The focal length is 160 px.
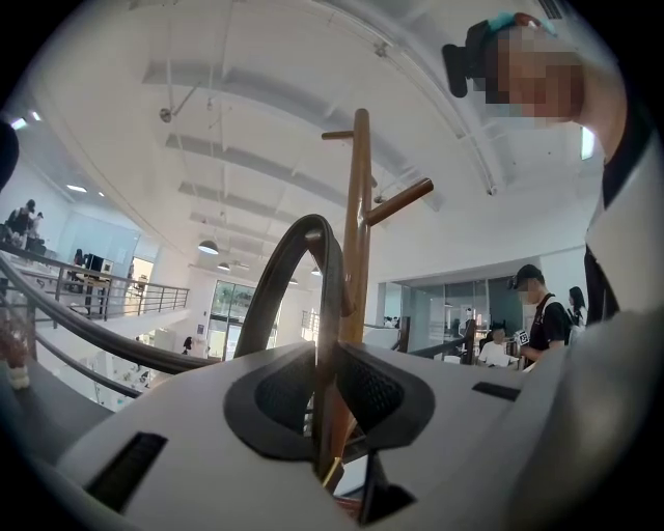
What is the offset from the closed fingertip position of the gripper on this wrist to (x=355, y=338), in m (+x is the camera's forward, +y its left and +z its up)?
(0.041, -0.018, -0.021)

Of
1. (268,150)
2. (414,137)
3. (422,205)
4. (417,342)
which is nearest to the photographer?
(414,137)

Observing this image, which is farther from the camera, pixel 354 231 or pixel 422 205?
pixel 422 205

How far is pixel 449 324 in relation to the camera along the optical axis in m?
4.215

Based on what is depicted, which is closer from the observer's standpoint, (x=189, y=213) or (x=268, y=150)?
(x=268, y=150)

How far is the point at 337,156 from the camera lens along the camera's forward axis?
2.433 metres

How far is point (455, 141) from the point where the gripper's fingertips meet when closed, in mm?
2982

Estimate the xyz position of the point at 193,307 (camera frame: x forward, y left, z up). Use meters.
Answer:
(5.488, 6.012, -1.835)

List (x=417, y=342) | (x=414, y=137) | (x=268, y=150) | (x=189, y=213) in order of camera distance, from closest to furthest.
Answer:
(x=414, y=137) < (x=268, y=150) < (x=189, y=213) < (x=417, y=342)

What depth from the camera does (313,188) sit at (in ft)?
10.683

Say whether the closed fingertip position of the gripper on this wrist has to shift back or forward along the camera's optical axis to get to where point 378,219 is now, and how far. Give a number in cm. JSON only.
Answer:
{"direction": "forward", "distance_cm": 6.8}

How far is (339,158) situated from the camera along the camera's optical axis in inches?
97.10

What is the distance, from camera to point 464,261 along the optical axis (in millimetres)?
2504

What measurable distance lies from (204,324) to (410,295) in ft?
28.759

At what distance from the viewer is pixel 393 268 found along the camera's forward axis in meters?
3.972

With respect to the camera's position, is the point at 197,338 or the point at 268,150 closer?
the point at 268,150

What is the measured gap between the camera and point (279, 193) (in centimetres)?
354.8

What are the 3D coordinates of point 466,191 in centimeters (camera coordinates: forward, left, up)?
(236.9, -270.9, 149.0)

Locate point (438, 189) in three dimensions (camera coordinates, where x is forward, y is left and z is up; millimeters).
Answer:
(2583, -2152, 1532)

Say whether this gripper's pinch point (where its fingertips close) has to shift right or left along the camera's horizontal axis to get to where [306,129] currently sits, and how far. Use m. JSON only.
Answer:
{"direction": "left", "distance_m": 0.348}

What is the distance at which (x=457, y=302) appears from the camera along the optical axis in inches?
164.35

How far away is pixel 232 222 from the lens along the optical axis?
4643 millimetres

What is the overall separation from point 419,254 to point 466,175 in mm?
1933

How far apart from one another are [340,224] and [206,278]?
6.341 metres

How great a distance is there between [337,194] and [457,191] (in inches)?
101.50

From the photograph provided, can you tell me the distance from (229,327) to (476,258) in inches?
360.14

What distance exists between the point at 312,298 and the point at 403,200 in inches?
276.39
